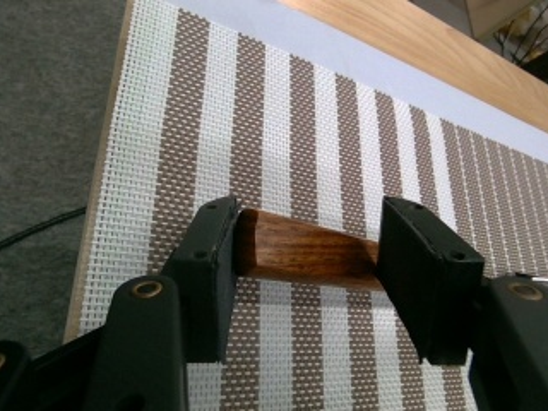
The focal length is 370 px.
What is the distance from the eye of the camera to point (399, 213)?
0.296 feet

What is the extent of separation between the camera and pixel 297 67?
0.150 meters

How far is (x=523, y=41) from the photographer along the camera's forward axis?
2018 mm

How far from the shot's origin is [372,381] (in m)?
0.125

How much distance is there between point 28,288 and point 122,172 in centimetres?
68.4

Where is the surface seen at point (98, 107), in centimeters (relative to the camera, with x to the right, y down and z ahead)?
(-37.4, -21.0, 79.4)

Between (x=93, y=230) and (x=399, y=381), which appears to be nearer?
(x=93, y=230)

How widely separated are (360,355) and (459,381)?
2.02 inches

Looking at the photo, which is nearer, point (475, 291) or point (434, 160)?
point (475, 291)

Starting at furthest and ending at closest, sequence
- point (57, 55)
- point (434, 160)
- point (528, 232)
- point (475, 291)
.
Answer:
1. point (57, 55)
2. point (528, 232)
3. point (434, 160)
4. point (475, 291)

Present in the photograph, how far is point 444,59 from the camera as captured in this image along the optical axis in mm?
254

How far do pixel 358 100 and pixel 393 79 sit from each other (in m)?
0.031

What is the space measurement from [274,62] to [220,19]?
1.00 inches

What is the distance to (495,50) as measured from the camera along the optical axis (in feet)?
5.985

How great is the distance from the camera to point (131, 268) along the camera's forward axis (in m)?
0.099

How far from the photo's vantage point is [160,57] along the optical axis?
0.121 meters

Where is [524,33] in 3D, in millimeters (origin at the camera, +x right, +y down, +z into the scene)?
(1367, -938, 1994)

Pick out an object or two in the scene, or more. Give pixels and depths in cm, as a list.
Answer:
- placemat (291,110): 14.2 cm
- brown wooden handle (303,252): 9.4 cm
